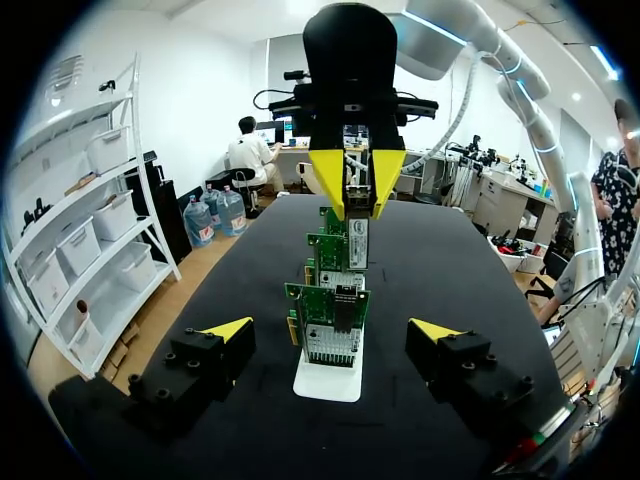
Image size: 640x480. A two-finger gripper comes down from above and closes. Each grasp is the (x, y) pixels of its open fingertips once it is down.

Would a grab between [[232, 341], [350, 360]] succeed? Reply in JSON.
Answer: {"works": false, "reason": "misses"}

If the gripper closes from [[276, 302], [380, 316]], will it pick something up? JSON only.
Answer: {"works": true}

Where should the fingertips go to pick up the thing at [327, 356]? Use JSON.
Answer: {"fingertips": [[277, 310], [377, 311]]}

